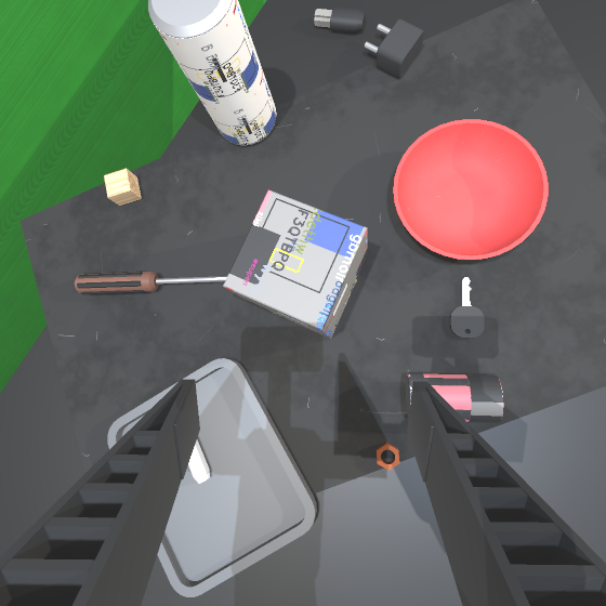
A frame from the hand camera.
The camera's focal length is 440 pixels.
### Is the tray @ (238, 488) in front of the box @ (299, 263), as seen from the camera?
No

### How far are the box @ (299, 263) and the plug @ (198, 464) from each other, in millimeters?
~173 millimeters

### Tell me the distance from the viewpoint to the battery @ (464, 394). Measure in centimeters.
~29.8 centimeters

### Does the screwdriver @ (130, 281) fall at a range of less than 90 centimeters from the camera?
Yes

